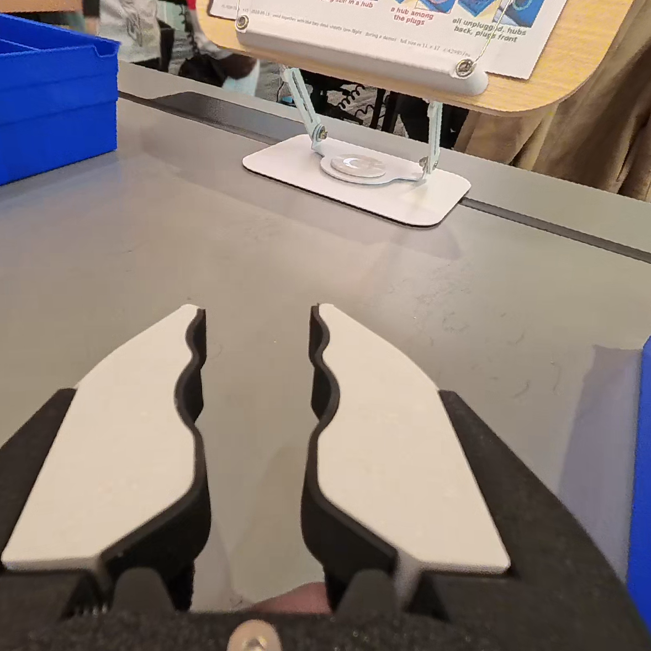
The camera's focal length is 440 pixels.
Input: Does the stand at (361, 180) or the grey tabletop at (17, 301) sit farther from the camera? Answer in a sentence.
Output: Checking the stand at (361, 180) against the grey tabletop at (17, 301), the farther from the camera turns out to be the stand.
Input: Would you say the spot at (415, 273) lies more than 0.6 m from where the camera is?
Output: nope
